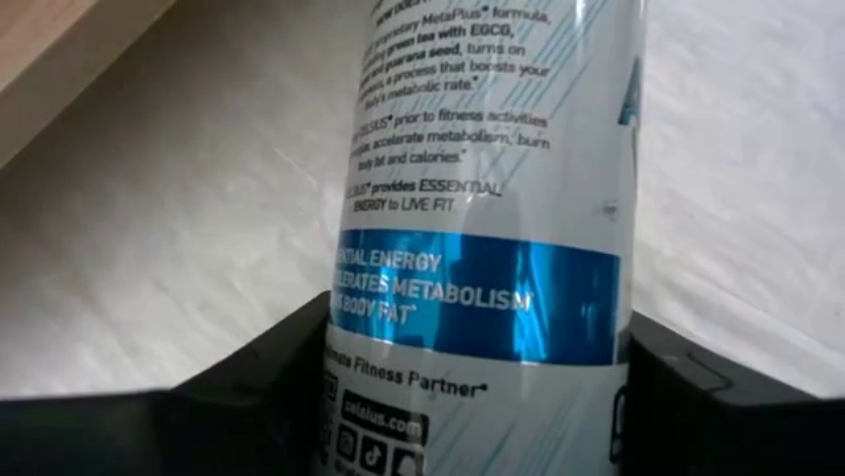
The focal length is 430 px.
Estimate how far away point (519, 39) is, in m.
0.066
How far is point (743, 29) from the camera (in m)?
0.118
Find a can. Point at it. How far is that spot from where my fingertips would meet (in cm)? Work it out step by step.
Where the fingertips would meet: pixel (461, 312), depth ≈ 10.9 cm
Can: pixel (489, 198), depth ≈ 6.4 cm
Ahead = object depth - fingertip depth = 6.4 - 10.9 = -4.5 cm
Right of the fingertips ≈ 0.0 cm
Down from the fingertips ≈ -2.5 cm
Straight-line distance = √(ahead² + right² + down²) = √((-4.5)² + 0.0² + (-2.5)²) = 5.1 cm
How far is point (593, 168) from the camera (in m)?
0.067
